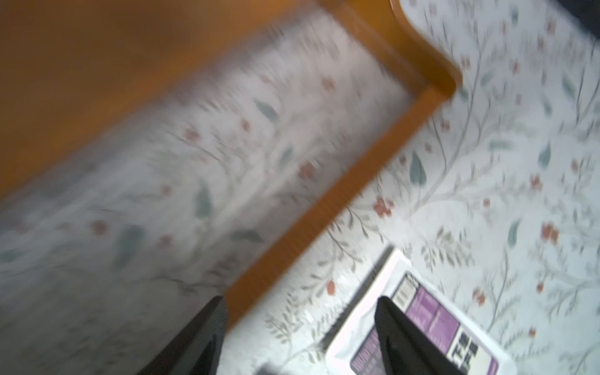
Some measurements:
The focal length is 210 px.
1. How far away does pixel column 183, row 48 sit from the point where this was shot?
A. 0.092 m
B. 0.394 m
C. 0.190 m
D. 0.816 m
C
2. depth check: pixel column 61, row 201 vs pixel column 178, row 358, which is farther
A. pixel column 61, row 201
B. pixel column 178, row 358
A
3. What depth does the camera see pixel column 174, row 149 at?
A. 0.180 m
B. 0.376 m
A
4. Depth reading at pixel column 195, row 192?
A. 0.173 m
B. 0.090 m
A
